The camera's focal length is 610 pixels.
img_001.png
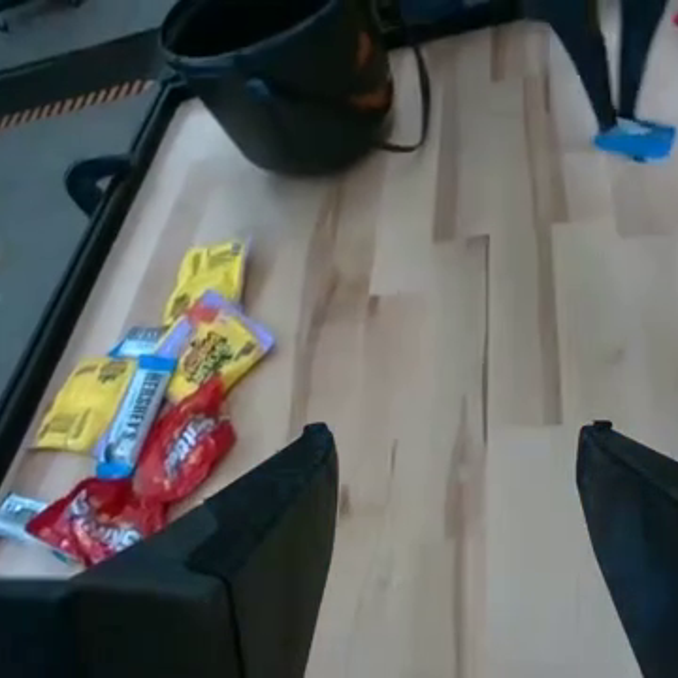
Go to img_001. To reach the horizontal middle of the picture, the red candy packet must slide right.
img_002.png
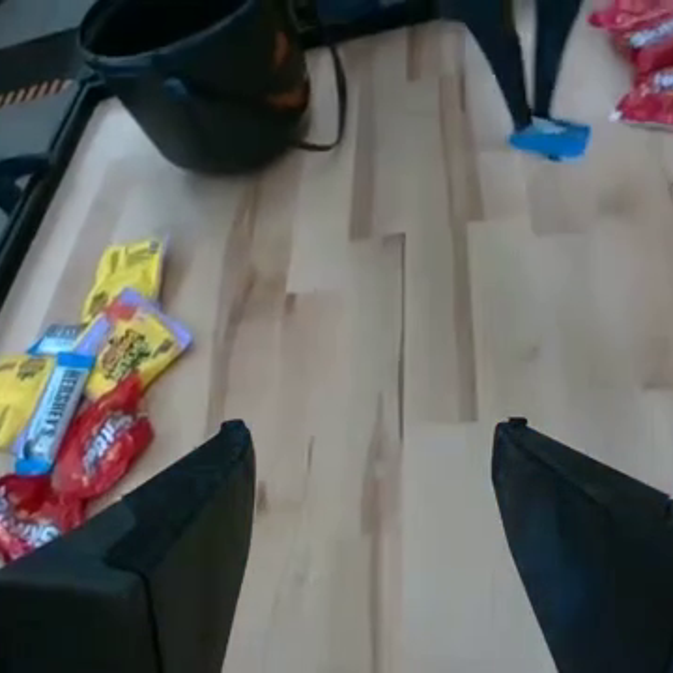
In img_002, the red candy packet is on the left.
